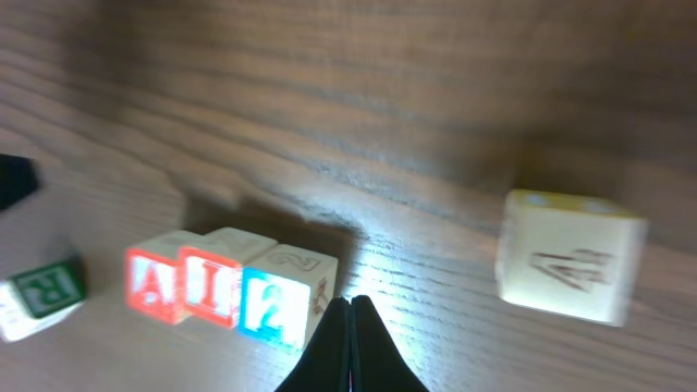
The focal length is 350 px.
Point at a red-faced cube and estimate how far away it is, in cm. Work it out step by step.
Pixel: (214, 257)
Edges: (195, 315), (236, 229)
Apparent size = √((236 − 195)² + (315 − 229)²) = 95 px
Actual size ≈ 4.0 cm
Distance from the camera = focal length × actual size / apparent size = 350 × 4.0 / 95 = 14.7 cm
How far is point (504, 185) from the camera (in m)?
0.127
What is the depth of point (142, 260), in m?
0.152
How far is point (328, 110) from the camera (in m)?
0.145
